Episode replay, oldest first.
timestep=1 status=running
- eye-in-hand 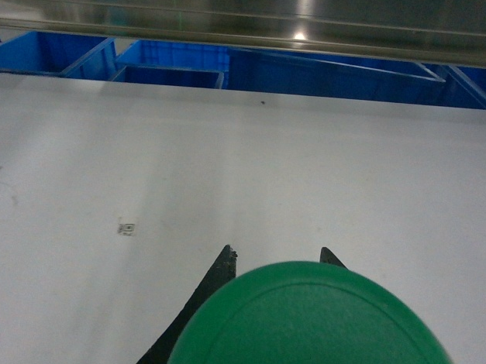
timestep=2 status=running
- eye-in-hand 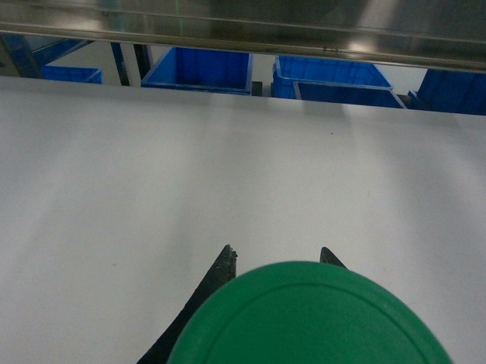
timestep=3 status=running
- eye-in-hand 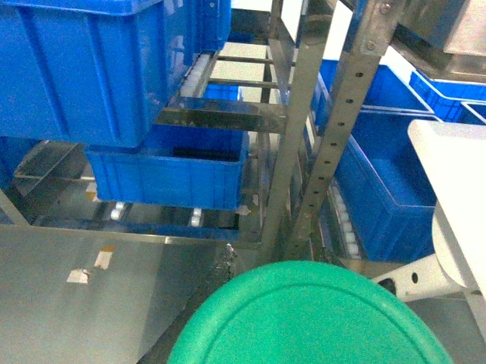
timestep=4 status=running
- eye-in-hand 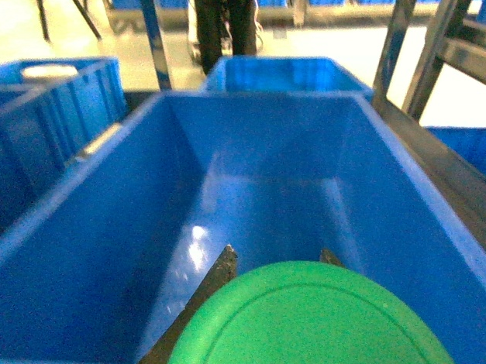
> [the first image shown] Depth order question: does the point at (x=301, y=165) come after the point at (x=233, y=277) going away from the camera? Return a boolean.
true
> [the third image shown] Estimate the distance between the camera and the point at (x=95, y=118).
about 38.9 centimetres
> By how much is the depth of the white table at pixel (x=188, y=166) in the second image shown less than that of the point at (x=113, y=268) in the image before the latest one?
68.8 centimetres
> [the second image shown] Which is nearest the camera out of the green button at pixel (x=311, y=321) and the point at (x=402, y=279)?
the green button at pixel (x=311, y=321)
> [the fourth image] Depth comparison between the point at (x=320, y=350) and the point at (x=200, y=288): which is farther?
the point at (x=200, y=288)
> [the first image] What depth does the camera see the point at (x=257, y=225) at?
about 29.5 centimetres
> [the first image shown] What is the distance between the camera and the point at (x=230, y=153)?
about 35.9 centimetres
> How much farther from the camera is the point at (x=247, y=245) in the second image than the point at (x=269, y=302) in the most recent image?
22.7 centimetres
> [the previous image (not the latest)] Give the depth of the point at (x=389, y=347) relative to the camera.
about 6.4 centimetres
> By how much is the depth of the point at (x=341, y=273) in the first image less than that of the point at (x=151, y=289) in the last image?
32.8 centimetres
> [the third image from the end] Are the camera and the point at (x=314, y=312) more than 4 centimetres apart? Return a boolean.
true
